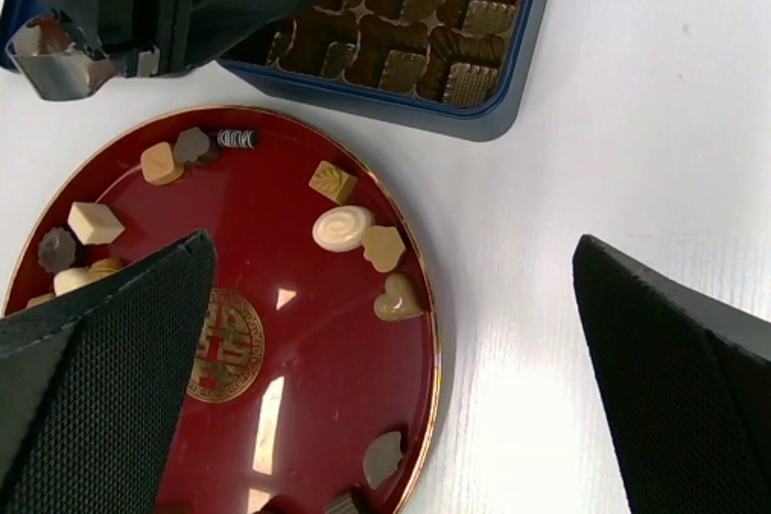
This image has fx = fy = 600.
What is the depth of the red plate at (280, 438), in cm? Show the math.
True size ≈ 29.1 cm
Edge pixels: (109, 143), (399, 507)
Apparent size = √((399 - 109)² + (507 - 143)²) = 465 px
Depth = focal length × true size / apparent size = 600 × 29.1 / 465 = 37.5 cm
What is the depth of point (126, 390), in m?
0.103
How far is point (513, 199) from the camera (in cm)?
34.7
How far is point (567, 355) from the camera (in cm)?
32.3
